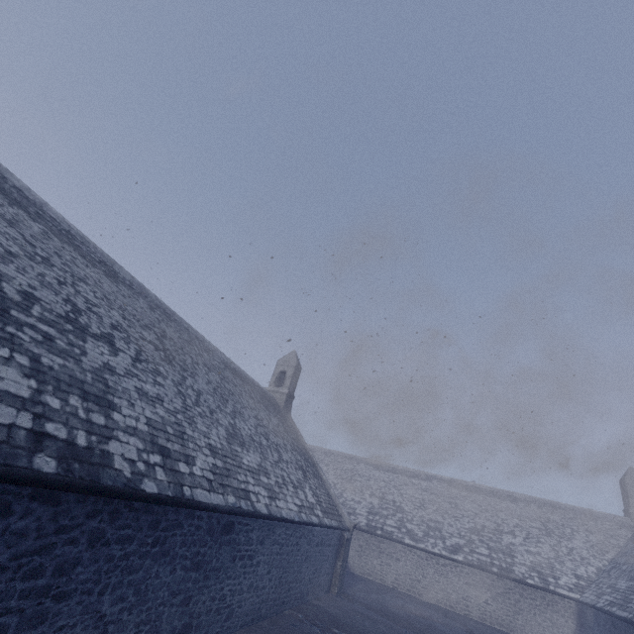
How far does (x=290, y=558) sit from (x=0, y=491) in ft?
35.2

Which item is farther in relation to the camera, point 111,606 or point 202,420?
point 202,420

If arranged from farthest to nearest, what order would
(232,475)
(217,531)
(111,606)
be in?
(232,475)
(217,531)
(111,606)

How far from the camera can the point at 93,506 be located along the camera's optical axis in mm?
5164

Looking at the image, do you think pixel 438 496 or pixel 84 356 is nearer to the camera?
pixel 84 356

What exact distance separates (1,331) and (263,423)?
467 inches

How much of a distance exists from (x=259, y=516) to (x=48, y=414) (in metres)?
6.67

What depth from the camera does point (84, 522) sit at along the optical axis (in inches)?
199

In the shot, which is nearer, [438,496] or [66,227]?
[66,227]

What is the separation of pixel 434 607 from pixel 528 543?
8897 millimetres

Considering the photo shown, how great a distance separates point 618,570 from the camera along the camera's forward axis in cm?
1970

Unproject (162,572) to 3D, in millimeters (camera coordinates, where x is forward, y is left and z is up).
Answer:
(6496, 3157, -5227)

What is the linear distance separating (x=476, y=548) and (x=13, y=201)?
3179cm

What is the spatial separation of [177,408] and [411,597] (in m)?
22.8

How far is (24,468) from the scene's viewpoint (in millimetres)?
4172

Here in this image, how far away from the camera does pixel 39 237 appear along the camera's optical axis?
28.0ft

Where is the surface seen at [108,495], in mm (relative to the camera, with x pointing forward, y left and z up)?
(5203, 3423, -2935)

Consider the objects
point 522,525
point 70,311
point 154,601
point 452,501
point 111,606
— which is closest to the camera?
point 111,606

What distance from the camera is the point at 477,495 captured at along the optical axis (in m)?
28.6

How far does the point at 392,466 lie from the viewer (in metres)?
32.8

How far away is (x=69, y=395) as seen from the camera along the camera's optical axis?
224 inches

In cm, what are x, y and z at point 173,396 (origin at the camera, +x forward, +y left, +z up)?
(915, 413, -230)

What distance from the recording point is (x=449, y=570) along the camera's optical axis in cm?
2228
